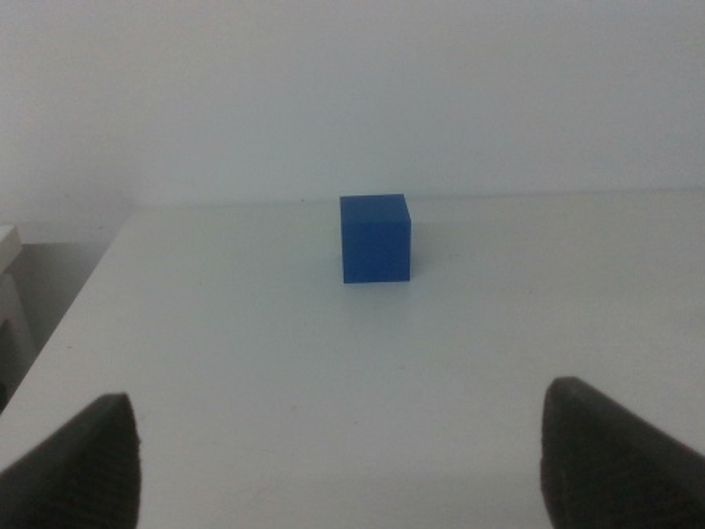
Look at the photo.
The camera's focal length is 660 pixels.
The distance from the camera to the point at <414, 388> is 39.3 centimetres.
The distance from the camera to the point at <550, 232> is 57.0 centimetres.
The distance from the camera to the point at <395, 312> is 46.8 centimetres.
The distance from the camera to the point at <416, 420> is 36.7 centimetres.
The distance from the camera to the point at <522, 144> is 61.5 centimetres.
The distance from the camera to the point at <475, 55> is 57.9 centimetres.
